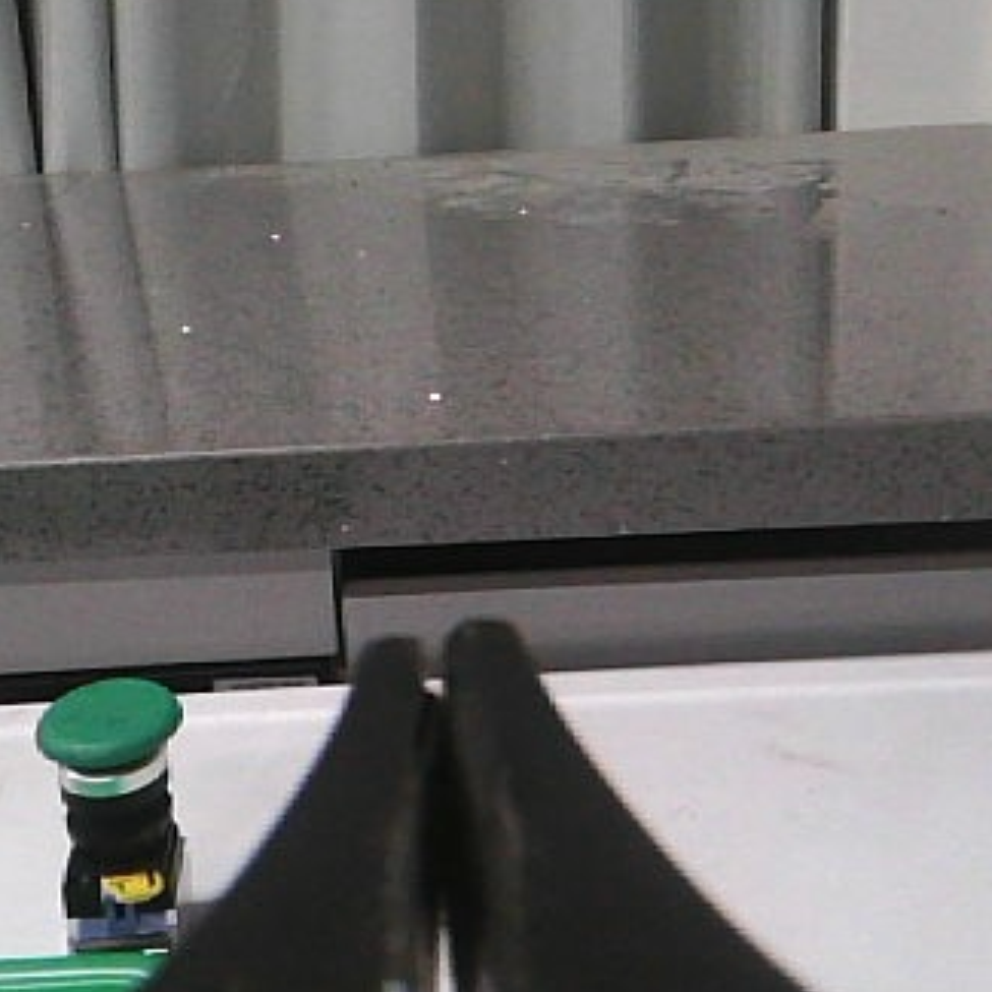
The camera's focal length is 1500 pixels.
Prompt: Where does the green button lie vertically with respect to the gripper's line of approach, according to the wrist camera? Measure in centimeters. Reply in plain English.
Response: Jog 18cm down.

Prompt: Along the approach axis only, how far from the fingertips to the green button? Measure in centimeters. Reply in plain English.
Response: That'd be 23cm.

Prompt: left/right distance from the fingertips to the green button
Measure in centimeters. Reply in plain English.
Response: Approximately 9cm left.

